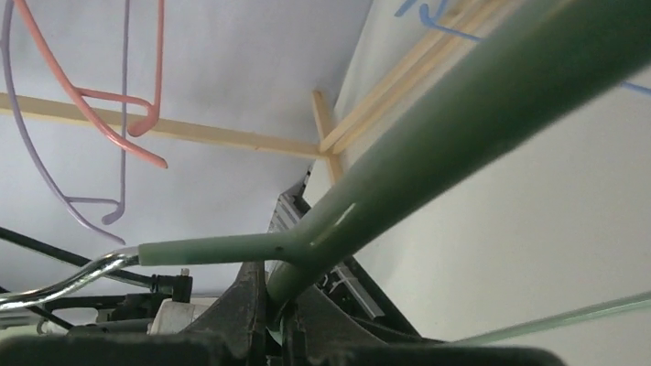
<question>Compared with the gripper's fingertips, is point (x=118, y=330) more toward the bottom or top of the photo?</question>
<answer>Point (x=118, y=330) is closer to the bottom edge than the gripper's fingertips.</answer>
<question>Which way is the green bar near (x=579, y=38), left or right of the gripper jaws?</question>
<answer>I'd say right.</answer>
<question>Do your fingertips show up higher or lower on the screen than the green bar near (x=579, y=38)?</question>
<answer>In the 2D image, the fingertips appear lower than the green bar near (x=579, y=38).</answer>
